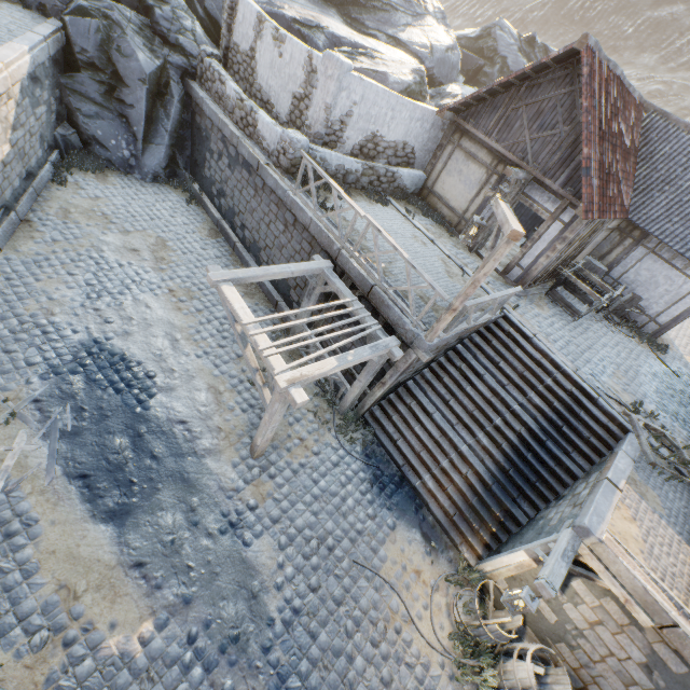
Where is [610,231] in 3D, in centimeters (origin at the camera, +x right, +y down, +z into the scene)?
(1057, -453, 1373)

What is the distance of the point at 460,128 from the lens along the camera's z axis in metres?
12.1

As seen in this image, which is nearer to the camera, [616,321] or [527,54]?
[616,321]

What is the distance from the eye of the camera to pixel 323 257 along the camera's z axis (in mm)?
10023

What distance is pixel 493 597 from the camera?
7.40 m

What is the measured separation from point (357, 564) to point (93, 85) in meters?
17.2

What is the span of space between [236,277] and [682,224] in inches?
603

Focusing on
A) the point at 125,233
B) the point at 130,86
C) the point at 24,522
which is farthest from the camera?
the point at 130,86

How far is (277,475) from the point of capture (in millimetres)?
8008

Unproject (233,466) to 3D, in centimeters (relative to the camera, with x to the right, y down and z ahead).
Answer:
(-252, 273, 778)

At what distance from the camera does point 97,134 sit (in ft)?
41.3

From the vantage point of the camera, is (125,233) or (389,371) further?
(125,233)

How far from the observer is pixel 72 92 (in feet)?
39.2

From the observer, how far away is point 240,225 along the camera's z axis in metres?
12.5

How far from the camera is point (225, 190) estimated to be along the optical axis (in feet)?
42.2

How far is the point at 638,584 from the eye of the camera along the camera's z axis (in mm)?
5867

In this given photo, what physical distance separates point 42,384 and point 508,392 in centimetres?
1131

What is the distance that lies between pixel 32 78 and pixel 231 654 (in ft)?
50.9

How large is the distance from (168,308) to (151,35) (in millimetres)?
10690

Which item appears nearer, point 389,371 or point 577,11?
point 389,371

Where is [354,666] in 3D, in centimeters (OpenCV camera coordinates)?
(17, 586, 629)

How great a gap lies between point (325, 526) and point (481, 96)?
1313cm

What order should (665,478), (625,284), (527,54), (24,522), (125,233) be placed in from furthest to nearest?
(527,54), (625,284), (125,233), (665,478), (24,522)
